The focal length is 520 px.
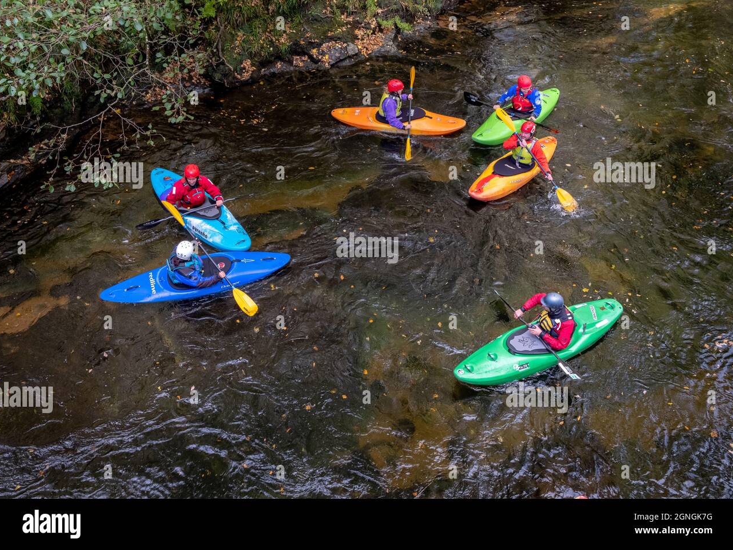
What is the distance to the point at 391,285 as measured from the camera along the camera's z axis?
7328 mm

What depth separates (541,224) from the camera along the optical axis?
26.7 ft

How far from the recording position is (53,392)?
610 cm

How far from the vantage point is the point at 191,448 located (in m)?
5.67

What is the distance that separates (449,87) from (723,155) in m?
5.33

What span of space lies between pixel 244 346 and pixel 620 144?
7604 millimetres

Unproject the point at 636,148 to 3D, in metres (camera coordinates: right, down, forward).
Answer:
(4.90, -2.29, 9.34)

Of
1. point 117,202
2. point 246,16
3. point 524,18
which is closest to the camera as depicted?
point 117,202

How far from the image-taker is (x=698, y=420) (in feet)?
19.1

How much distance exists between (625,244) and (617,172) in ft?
5.90

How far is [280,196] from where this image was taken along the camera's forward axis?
28.5ft

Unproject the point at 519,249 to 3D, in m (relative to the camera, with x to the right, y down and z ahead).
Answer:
(2.30, -0.38, 7.76)

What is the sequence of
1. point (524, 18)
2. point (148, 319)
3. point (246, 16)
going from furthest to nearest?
point (524, 18)
point (246, 16)
point (148, 319)

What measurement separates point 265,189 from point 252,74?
3.76 metres

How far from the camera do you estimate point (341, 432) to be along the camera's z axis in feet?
19.0

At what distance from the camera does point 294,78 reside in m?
11.3

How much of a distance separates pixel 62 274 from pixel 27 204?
1923 mm

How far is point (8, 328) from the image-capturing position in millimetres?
6758

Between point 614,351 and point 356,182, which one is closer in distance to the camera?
point 614,351

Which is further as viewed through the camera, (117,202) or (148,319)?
(117,202)

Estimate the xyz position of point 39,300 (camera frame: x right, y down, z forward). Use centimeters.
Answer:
(-451, 34, 711)

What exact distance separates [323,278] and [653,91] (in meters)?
8.28

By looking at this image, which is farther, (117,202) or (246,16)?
(246,16)
